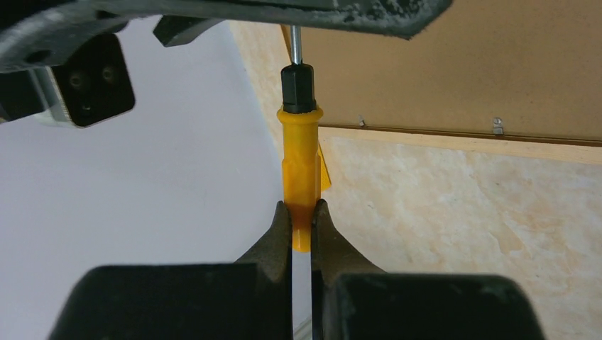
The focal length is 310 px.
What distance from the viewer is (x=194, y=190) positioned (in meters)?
0.619

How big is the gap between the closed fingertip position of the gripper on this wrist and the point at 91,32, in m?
0.106

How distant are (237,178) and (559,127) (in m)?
0.554

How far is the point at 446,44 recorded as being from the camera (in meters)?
0.281

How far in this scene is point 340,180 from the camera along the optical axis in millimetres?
538

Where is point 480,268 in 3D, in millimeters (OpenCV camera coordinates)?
(216, 122, 377)

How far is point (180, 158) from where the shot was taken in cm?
59.9

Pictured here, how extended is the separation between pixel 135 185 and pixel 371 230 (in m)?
0.433

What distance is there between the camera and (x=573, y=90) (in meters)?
0.223

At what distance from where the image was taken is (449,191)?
363 mm

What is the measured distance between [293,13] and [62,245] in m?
0.615

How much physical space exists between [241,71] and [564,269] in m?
0.609

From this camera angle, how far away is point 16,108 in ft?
0.423

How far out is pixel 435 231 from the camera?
41.1 cm

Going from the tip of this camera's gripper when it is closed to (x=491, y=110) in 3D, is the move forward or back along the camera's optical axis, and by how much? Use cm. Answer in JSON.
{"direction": "forward", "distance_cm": 12.6}

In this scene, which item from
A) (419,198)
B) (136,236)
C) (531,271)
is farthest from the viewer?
(136,236)

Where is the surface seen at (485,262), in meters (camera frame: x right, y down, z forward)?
(0.217, 0.112, 0.367)

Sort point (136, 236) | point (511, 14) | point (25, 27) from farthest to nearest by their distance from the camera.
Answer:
point (136, 236)
point (511, 14)
point (25, 27)

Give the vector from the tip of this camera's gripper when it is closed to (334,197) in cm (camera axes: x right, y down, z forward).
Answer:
(5.2, 3.2, 42.8)

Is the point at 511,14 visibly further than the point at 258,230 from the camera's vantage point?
No

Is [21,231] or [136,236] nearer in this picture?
[21,231]

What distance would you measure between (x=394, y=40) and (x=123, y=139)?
0.479m

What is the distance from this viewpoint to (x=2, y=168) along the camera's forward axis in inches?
18.01

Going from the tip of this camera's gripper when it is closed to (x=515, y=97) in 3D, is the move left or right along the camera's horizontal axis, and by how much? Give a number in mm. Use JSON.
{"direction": "right", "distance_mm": 175}

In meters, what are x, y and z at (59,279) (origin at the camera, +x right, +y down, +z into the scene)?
(-0.412, 0.184, 0.508)

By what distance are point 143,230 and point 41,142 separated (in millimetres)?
215

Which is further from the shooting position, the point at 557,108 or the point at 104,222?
the point at 104,222
